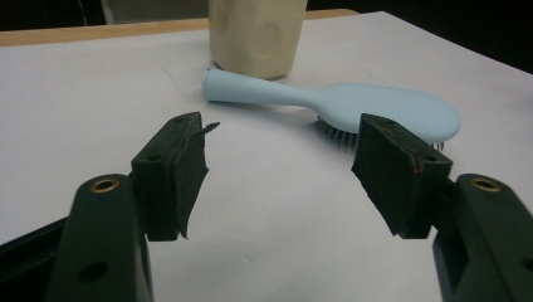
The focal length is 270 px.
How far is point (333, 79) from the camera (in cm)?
33.9
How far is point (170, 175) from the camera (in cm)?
7.7
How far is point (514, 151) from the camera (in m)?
0.278
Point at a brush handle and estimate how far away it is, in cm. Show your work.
Location: (228, 86)
Edges: (203, 83), (311, 97)
Apparent size = sqrt((311 - 203)^2 + (97 - 83)^2) = 109 px
Actual size ≈ 9.9 cm
Depth = focal length * actual size / apparent size = 270 * 9.9 / 109 = 24.5 cm
